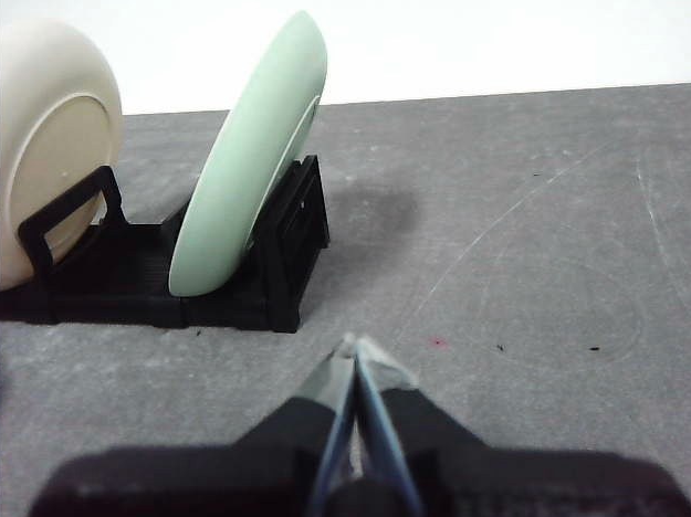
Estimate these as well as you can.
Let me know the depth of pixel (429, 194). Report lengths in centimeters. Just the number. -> 47.4
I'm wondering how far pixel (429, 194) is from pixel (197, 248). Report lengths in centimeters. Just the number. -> 27.4
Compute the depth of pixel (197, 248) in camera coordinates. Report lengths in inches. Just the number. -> 10.1
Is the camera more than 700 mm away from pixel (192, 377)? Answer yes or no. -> No
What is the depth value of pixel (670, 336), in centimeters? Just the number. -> 28.9
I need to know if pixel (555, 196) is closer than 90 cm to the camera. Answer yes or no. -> Yes
